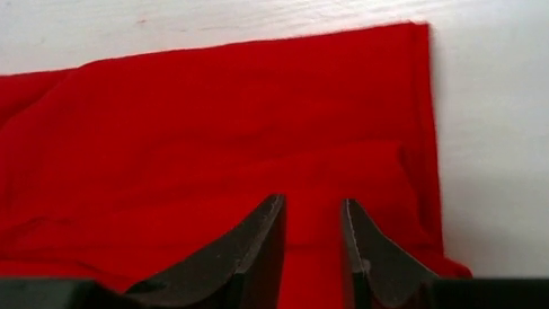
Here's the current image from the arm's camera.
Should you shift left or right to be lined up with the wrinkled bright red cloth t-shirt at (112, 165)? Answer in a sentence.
To line up with the wrinkled bright red cloth t-shirt at (112, 165), the gripper must shift left.
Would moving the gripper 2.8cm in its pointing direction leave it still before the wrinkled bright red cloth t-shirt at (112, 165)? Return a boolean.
True
